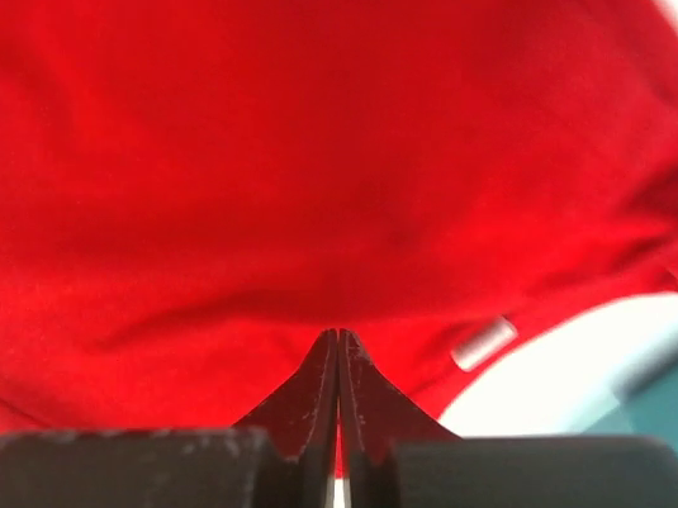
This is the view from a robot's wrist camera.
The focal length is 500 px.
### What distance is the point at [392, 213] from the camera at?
around 0.165 m

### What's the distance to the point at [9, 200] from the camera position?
around 0.143 m

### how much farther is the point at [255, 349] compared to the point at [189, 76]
around 0.071 m

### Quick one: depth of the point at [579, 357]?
around 0.235 m

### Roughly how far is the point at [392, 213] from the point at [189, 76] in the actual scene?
around 0.074 m

